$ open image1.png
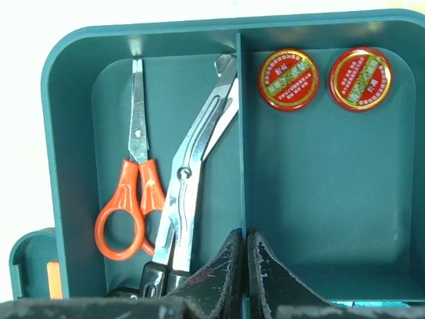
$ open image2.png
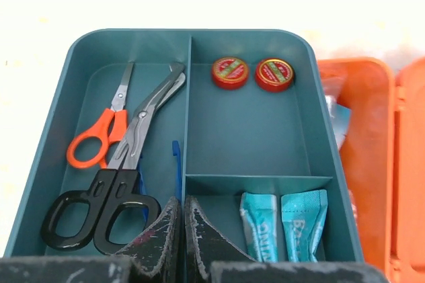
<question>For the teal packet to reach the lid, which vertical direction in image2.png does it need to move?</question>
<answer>up</answer>
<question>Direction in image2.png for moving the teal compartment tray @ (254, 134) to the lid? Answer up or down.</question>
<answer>up</answer>
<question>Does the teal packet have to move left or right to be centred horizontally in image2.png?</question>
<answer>left</answer>
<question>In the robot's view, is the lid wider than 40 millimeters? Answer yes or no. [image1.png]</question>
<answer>no</answer>
